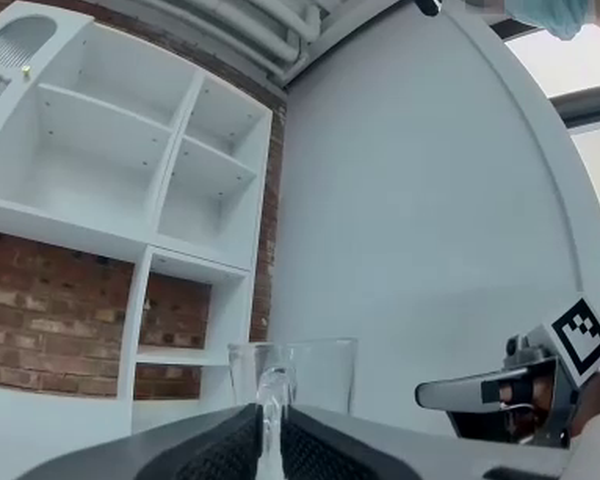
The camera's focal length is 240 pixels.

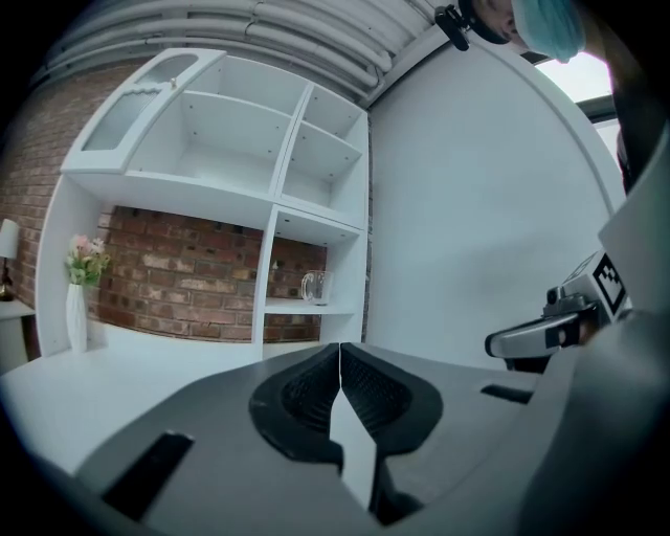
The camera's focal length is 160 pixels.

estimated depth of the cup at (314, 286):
46.5cm
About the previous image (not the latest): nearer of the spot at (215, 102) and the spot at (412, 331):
The spot at (412, 331)
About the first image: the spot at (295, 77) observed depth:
165.0cm
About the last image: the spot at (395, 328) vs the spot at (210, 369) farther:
The spot at (395, 328)
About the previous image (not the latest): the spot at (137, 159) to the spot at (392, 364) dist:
101.9cm
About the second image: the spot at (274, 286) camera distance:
64.2cm
